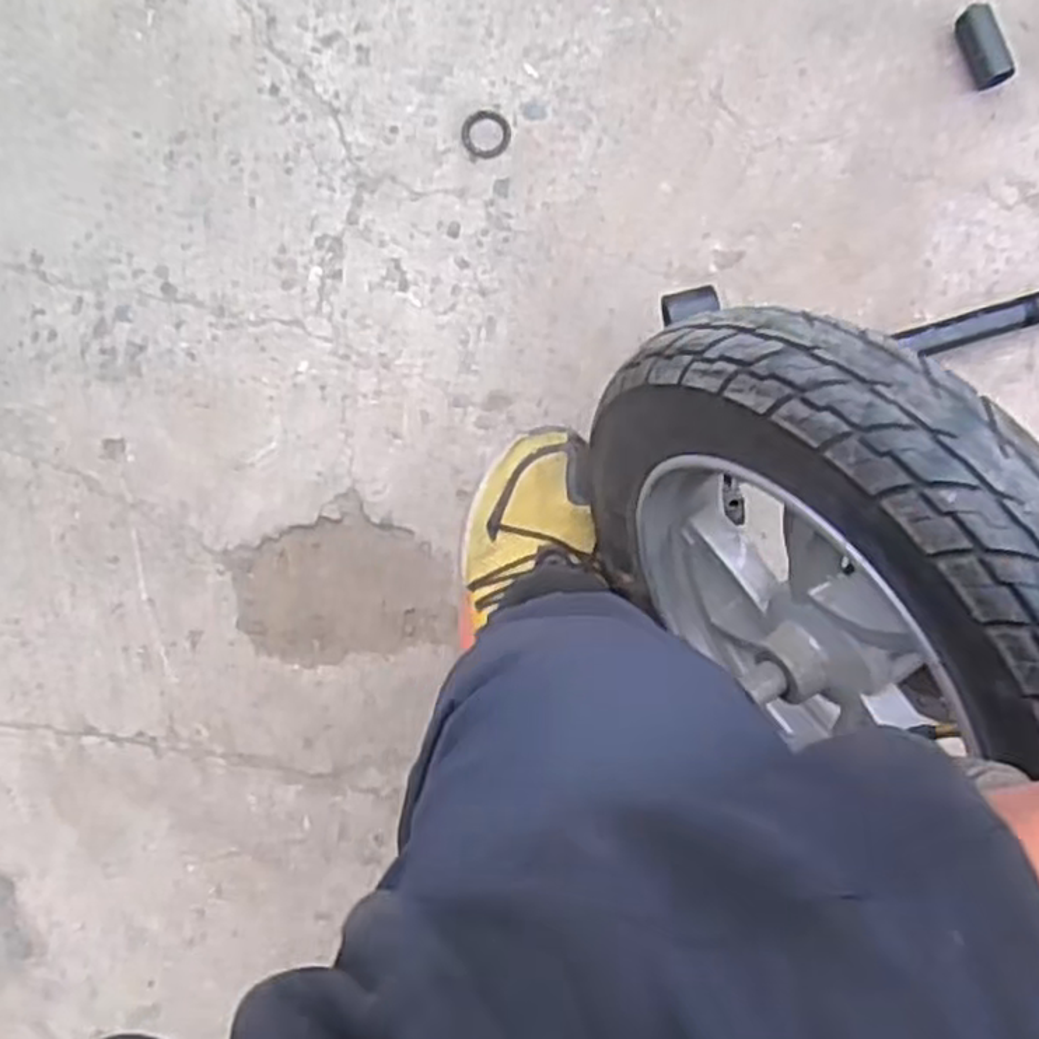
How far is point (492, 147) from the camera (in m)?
0.775
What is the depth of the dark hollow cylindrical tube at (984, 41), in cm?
79.7
